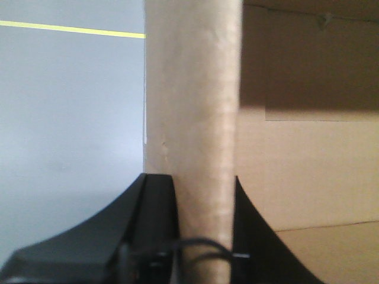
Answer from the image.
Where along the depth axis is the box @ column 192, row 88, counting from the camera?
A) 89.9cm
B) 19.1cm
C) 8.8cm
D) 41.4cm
C
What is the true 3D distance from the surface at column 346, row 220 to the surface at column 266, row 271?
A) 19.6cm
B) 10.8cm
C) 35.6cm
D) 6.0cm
C
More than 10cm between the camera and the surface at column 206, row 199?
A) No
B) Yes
A
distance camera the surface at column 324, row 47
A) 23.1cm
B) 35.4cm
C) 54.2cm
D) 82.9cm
B
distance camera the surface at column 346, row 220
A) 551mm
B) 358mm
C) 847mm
B
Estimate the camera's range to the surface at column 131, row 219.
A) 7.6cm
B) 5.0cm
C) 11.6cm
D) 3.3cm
A
